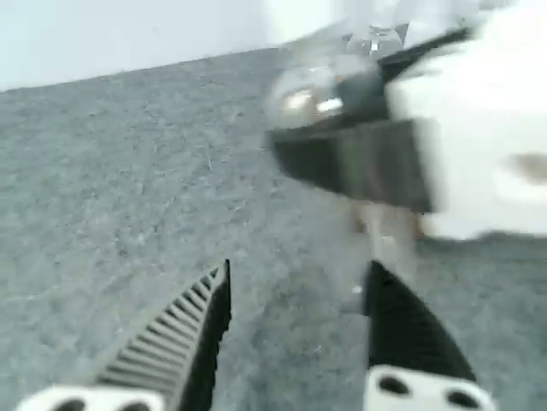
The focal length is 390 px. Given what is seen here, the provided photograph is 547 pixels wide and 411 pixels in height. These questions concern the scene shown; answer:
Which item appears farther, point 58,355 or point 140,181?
point 140,181

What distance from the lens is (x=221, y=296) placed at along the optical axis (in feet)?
0.372

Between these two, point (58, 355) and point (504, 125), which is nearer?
point (504, 125)

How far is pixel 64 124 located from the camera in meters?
0.406

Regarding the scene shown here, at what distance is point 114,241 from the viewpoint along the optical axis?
30.7cm

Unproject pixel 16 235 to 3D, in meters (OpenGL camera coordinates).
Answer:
(-0.207, -0.022, -0.314)

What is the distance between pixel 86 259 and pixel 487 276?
29.9 cm

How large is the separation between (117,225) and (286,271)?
0.475 ft

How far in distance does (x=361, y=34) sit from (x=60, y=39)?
0.330 m

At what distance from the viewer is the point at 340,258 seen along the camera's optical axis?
0.294 metres

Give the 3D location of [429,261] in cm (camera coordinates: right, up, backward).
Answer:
(11.8, -4.0, -29.1)

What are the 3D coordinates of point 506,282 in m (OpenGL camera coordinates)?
(0.169, -0.053, -0.279)

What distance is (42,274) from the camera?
0.949 feet

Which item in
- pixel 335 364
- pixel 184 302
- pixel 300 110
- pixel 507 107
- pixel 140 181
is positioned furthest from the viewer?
pixel 140 181

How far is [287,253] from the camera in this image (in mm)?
297

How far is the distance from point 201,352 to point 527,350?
9.74 inches

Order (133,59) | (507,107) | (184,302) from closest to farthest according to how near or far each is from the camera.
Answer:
(507,107) → (184,302) → (133,59)

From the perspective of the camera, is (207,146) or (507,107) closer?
(507,107)

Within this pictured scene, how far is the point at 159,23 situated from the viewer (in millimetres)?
447

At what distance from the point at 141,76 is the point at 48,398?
0.454 m

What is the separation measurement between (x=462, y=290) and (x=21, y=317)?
0.310 metres

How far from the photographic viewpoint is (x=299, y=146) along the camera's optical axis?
120 millimetres

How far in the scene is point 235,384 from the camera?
0.236m
